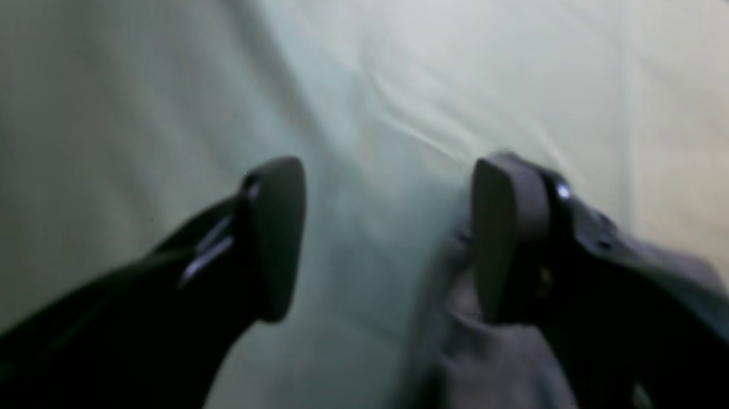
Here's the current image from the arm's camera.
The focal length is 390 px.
the point at <270, 373> range from camera: 0.198 metres
camera depth of the point at <279, 79>: 0.263 metres
extra camera distance the point at <700, 26> compared to the point at <512, 254>: 0.355 metres
est. distance the point at <389, 257> to the point at <512, 254>: 0.157 metres
nearer of the point at <141, 133> and the point at <680, 144>: the point at <141, 133>
the point at <389, 257> depth (from camera): 0.237 metres
